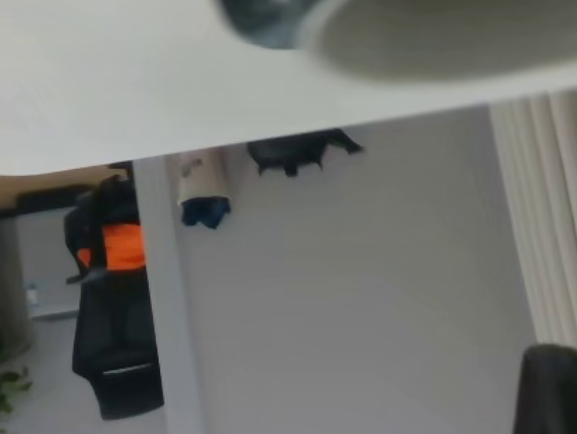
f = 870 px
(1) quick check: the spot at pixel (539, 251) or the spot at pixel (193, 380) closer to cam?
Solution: The spot at pixel (539, 251).
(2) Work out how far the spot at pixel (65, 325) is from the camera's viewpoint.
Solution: 6.36 m.
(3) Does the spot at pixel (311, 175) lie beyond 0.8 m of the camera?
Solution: Yes.
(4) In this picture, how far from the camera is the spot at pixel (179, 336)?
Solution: 1.62 m.
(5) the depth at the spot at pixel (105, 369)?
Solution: 4.01 m.
